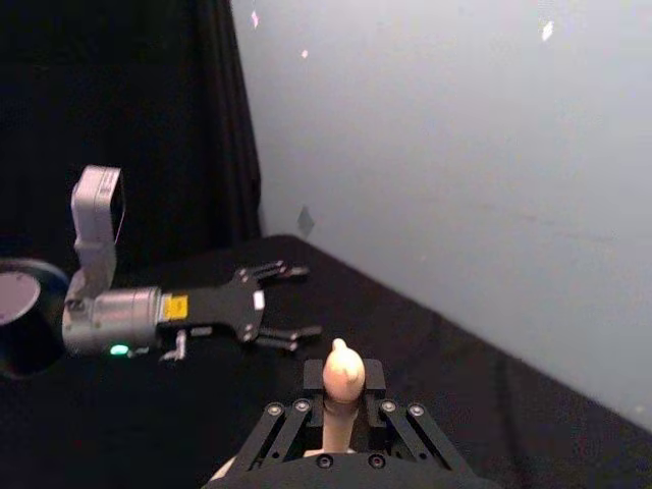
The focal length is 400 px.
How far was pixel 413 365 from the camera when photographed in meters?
0.48

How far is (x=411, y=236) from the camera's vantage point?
1.960 feet

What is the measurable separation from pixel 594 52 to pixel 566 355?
30.4 centimetres

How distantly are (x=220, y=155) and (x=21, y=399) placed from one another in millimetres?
635

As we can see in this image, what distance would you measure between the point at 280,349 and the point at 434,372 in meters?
0.20

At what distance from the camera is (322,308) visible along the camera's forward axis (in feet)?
2.02

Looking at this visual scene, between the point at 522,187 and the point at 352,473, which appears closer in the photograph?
the point at 352,473

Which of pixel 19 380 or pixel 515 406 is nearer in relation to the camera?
pixel 515 406

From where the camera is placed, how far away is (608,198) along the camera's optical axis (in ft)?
1.19

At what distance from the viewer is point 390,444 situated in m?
0.13

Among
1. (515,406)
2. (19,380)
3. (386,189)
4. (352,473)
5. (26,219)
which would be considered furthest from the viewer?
(26,219)

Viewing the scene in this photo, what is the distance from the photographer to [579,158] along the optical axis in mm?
373

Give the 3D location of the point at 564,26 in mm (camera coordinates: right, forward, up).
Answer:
(215, 354, 195)

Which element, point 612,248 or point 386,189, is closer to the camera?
point 612,248

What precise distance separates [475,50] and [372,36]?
6.84 inches

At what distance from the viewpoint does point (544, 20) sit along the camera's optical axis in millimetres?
367

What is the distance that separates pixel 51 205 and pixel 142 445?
63.6 centimetres

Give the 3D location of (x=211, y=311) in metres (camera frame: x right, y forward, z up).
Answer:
(-0.104, 0.371, -0.061)

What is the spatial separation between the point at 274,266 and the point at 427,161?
10.09 inches

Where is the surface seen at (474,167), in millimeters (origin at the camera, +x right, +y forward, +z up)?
(178, 473, 92)

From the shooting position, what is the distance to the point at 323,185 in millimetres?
762

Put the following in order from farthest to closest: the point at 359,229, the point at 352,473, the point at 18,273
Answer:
the point at 359,229 > the point at 18,273 > the point at 352,473

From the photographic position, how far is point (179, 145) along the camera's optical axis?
0.92 m
